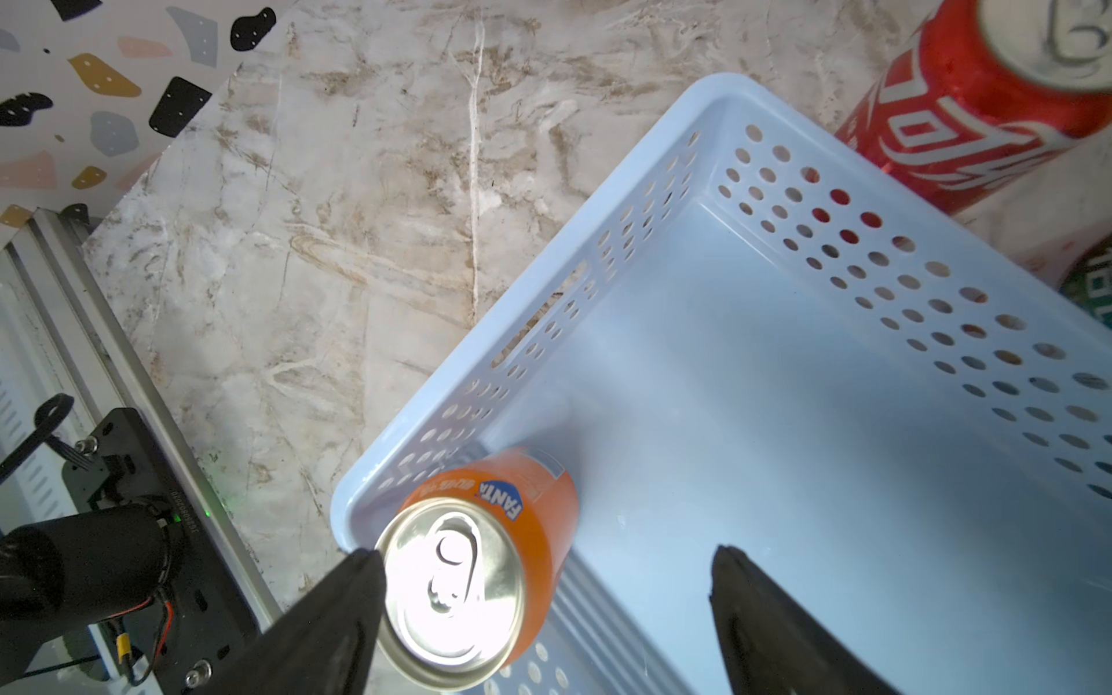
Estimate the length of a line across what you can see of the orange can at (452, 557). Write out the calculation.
Real span ≈ 6.1 cm
Endpoints: (383, 533), (554, 593)
Apparent span = √((554 − 383)² + (593 − 533)²) = 181 px
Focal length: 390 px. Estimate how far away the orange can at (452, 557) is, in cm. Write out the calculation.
Depth = focal length × real span ÷ apparent span = 390 × 6.1 ÷ 181 = 13.1 cm
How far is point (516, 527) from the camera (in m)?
0.130
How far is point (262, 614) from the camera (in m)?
0.262
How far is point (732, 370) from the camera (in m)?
0.224
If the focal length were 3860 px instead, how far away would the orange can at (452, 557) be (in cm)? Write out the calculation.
Depth = focal length × real span ÷ apparent span = 3860 × 6.1 ÷ 181 = 130.1 cm
